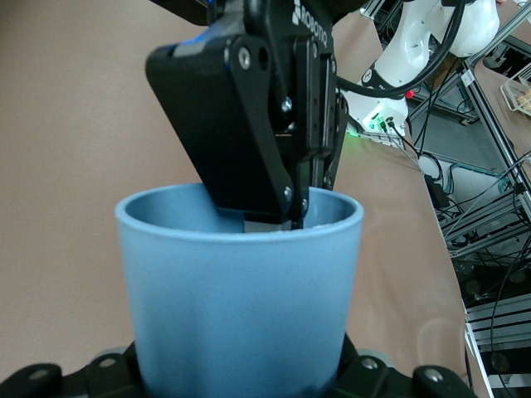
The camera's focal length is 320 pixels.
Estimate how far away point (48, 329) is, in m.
0.453
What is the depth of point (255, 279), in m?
0.083
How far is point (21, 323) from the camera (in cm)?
44.5
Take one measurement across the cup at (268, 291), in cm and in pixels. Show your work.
Physical size ≈ 6.9 cm
Edges: (127, 291), (350, 291)
Apparent size = 350 - 127 = 223 px
